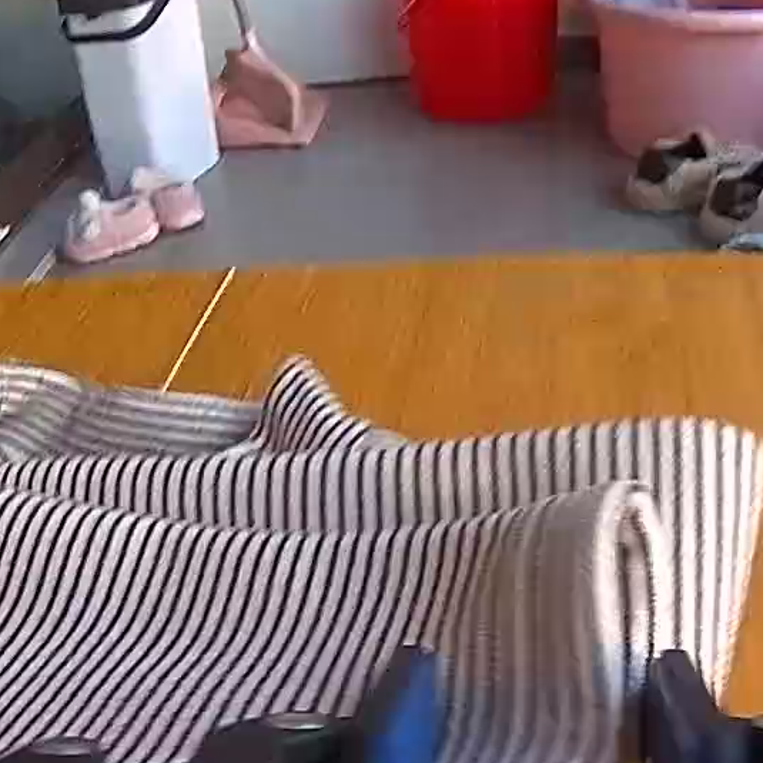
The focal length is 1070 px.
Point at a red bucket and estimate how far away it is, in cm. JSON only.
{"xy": [478, 24], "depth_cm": 182.8}
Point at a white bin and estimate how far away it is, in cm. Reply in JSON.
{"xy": [140, 72], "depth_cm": 162.0}
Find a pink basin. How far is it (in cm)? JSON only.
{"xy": [703, 43], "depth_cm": 155.8}
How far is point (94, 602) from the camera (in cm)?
16.0
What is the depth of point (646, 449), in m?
0.173
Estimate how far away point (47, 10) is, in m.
1.964
